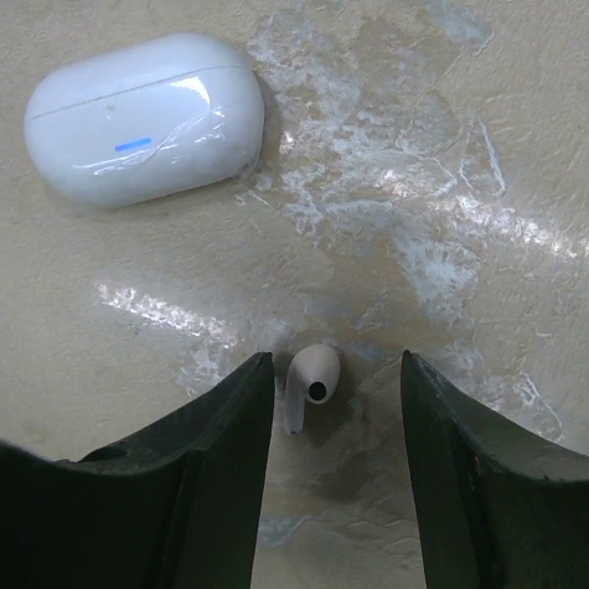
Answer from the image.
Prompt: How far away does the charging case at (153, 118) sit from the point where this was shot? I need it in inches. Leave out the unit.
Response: 4.9

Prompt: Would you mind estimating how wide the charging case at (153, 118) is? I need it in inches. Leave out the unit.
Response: 1.5

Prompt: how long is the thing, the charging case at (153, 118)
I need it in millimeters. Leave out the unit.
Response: 66

